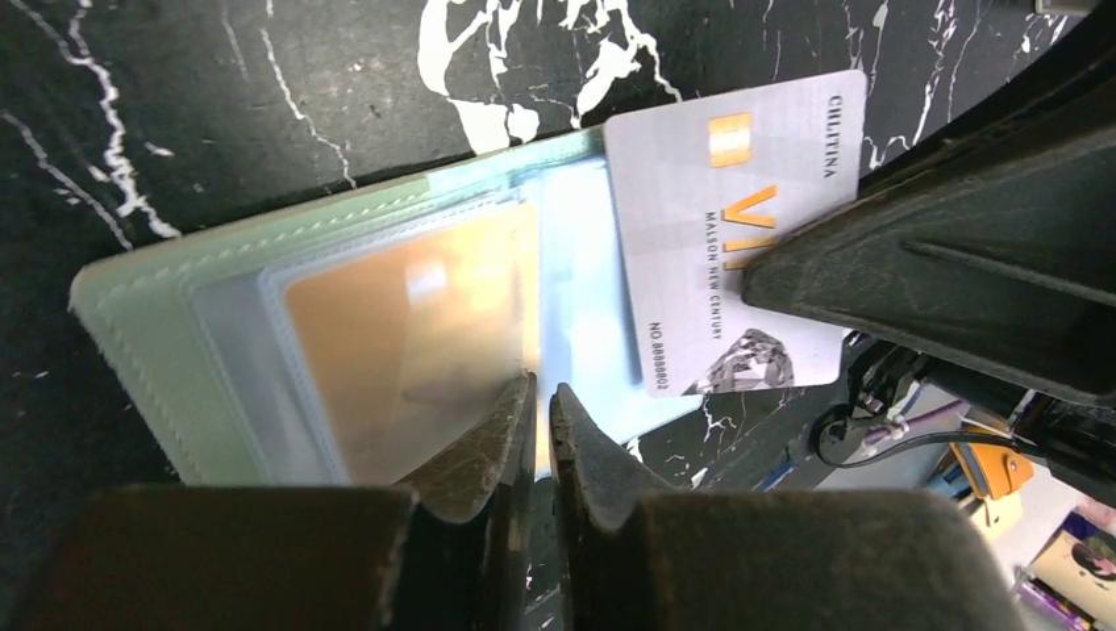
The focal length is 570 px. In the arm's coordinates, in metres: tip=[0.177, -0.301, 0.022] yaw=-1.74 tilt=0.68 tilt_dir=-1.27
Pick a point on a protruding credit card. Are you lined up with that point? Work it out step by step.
Protruding credit card: pixel (733, 163)
Spot straight below the gripper: (531, 382)
Error right in the picture ≈ 0.042 m
Error up in the picture ≈ 0.056 m
Picture right, in the arm's axes = (cos(yaw), sin(yaw)) = (cos(-1.74), sin(-1.74)) = (-0.168, -0.986)
Picture up, in the arm's axes = (-sin(yaw), cos(yaw)) = (0.986, -0.168)
Move = error right * picture right + error up * picture up = 0.042 * (-0.168, -0.986) + 0.056 * (0.986, -0.168) = (0.048, -0.051) m
New position = tip + move = (0.177, -0.301) + (0.048, -0.051) = (0.225, -0.352) m
Length of the move = sqrt(0.048^2 + (-0.051)^2) = 0.070 m
Lined up (within 0.02 m)? 0.070 >= 0.02, so no
